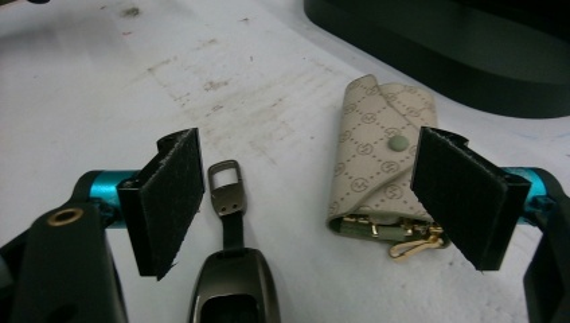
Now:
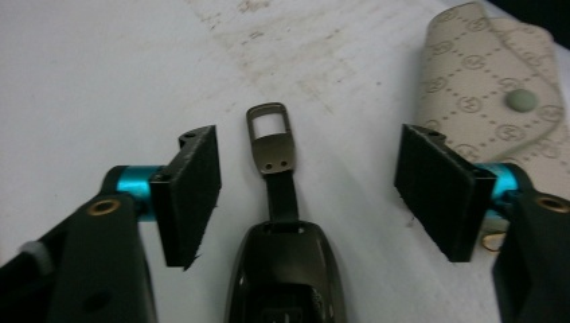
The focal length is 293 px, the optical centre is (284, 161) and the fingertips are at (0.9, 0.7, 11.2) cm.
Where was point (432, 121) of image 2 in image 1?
[340, 164]
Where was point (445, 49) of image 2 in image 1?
[352, 109]
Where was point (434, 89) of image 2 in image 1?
[343, 139]
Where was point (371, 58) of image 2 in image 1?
[306, 118]
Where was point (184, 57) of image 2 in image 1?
[160, 129]
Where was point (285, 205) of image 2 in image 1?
[234, 237]
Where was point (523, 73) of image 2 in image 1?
[401, 123]
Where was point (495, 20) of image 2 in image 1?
[386, 86]
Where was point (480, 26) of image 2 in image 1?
[374, 91]
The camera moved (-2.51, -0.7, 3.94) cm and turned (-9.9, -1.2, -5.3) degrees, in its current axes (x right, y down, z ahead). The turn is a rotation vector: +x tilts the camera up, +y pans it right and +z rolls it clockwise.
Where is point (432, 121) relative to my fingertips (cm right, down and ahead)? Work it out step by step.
Match in image 1: (340, 164)
Lens distortion: small
Corrected for the turn = (340, 164) rotated by (9.9, 1.2, 5.3) degrees = (349, 119)
Disparity in x = 349 - 432 = -83 px
Pixels from centre = 349 - 284 = 65 px
Depth = (focal length × move right - pixels from centre × move ahead) / disparity = (293 × (-2.51) - 65 × 3.94) / (-83) = (-735.43 - 256.1) / (-83) = -991.53 / (-83) = 11.9 cm
Right of the camera = (x - centre x) × depth / focal length = (432 - 284) × 11.9 / 293 = 6.0 cm
Down from the camera = (y - centre y) × depth / focal length = (121 - 161) × 11.9 / 293 = -1.6 cm
Offset = (right, down, depth) - fingertips = (6.0, -1.6, 11.9) - (0.9, 0.7, 11.2) = (5.1, -2.3, 0.7) cm
Between the fingers? no
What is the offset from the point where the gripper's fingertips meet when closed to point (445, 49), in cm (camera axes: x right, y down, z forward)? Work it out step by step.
Match in image 1: (352, 109)
Lens distortion: small
Corrected for the turn = (352, 109) rotated by (9.9, 1.2, 5.3) degrees = (369, 62)
Disparity in x = 369 - 445 = -76 px
Pixels from centre = 369 - 284 = 85 px
Depth = (focal length × move right - pixels from centre × move ahead) / disparity = (293 × (-2.51) - 85 × 3.94) / (-76) = (-735.43 - 334.9) / (-76) = -1070.33 / (-76) = 14.1 cm
Right of the camera = (x - centre x) × depth / focal length = (445 - 284) × 14.1 / 293 = 7.7 cm
Down from the camera = (y - centre y) × depth / focal length = (49 - 161) × 14.1 / 293 = -5.4 cm
Offset = (right, down, depth) - fingertips = (7.7, -5.4, 14.1) - (0.9, 0.7, 11.2) = (6.8, -6.1, 2.9) cm
Between the fingers? no
